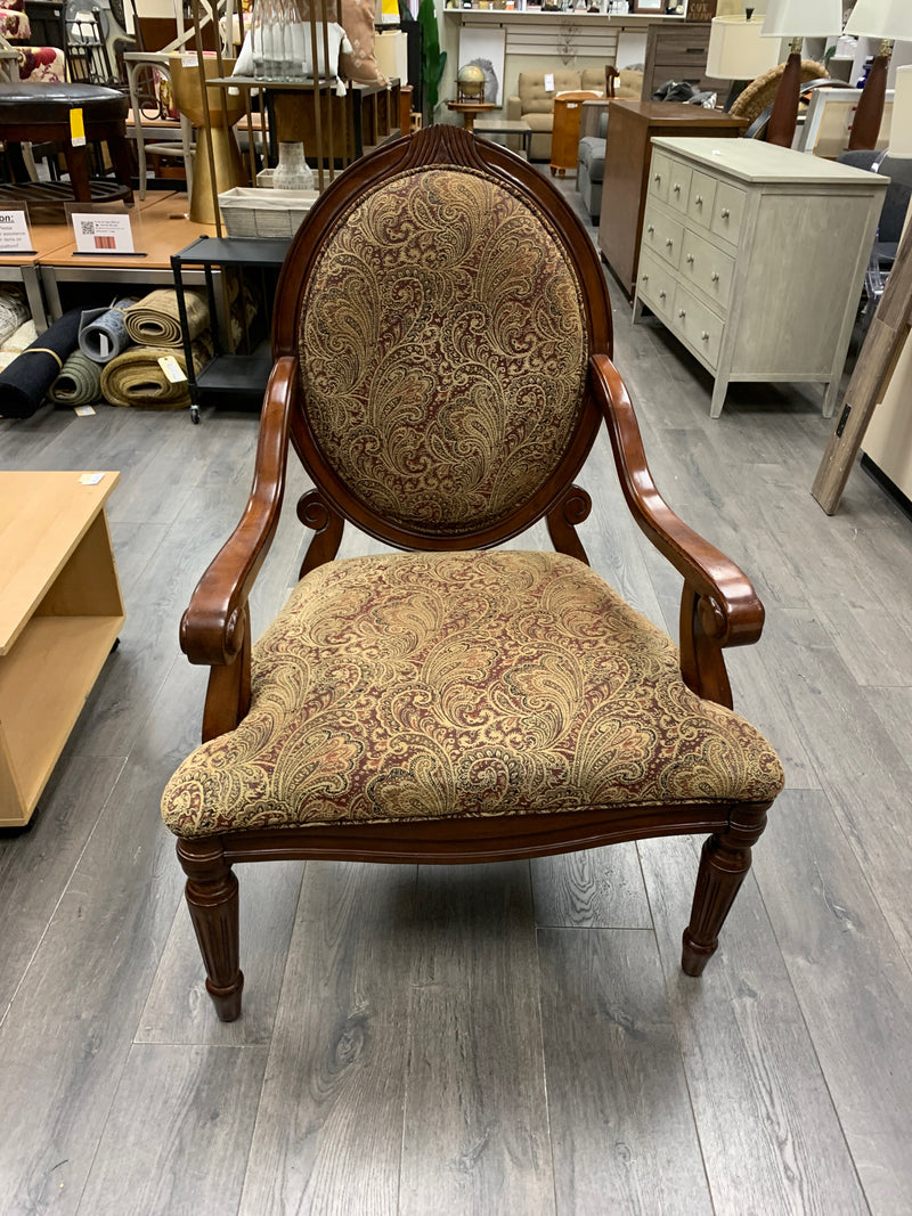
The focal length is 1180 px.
How far apart are the paisley upholstered chair at (455,619) and the paisley seat cushion at (463,702) in real space, point to point, in metres?
0.19
Please work out how wide the paisley upholstered chair is. Report lengths in metres.
0.69
Actual length of the paisley seat cushion at (463,702), please. Report lengths in metres.
0.68
In this picture, how far from the camera is the wicker basket, in metres?
3.42
